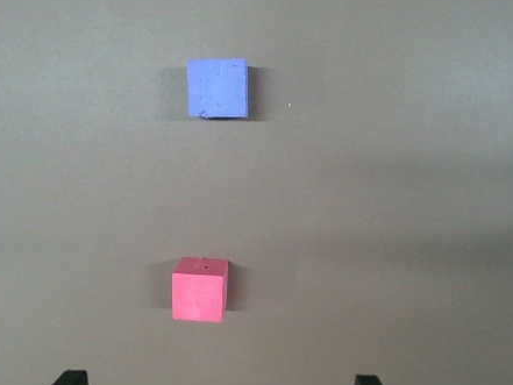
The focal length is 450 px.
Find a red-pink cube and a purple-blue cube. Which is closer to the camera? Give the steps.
Red-pink cube: at (199, 291), depth ~ 53.1 cm
Purple-blue cube: at (218, 87), depth ~ 47.4 cm
Comparison: 47.4 < 53.1
Answer: purple-blue cube
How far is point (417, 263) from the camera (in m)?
0.570
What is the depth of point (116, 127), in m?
0.547
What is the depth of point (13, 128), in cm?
55.2
